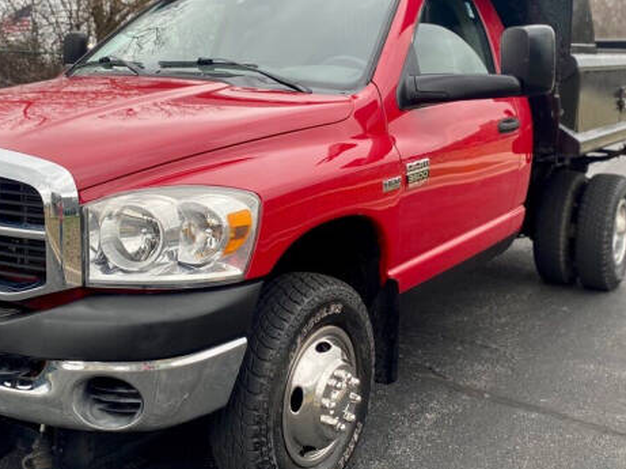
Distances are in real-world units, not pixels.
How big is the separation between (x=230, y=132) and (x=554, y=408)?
2.14 m

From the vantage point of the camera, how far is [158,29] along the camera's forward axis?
4.07m

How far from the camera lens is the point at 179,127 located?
2572mm

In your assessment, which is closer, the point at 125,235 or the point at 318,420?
the point at 125,235

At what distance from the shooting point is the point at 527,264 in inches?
259

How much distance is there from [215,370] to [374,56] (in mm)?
1581

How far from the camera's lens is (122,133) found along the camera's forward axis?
8.08 ft

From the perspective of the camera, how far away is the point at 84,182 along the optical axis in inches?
88.8

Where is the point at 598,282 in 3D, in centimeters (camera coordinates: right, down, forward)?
(187, 30, 570)

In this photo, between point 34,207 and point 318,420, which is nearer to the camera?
point 34,207

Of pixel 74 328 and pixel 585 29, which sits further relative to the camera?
pixel 585 29

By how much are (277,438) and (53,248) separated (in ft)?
3.22

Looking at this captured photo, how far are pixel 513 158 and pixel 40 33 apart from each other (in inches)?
423

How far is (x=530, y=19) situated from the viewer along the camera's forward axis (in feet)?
16.8

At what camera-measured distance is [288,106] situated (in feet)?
9.53

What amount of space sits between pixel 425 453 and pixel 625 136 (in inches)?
141

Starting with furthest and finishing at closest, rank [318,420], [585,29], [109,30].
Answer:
[109,30] > [585,29] > [318,420]

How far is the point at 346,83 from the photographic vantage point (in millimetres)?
3277

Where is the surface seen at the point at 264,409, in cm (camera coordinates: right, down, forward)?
(-16, 55, 262)

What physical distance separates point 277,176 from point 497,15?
265 centimetres

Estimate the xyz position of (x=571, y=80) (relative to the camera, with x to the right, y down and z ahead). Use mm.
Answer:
(1510, -908, 4983)

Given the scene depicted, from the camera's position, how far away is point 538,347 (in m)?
4.71

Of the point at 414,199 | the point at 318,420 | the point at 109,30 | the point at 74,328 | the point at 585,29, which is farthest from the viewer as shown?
the point at 109,30
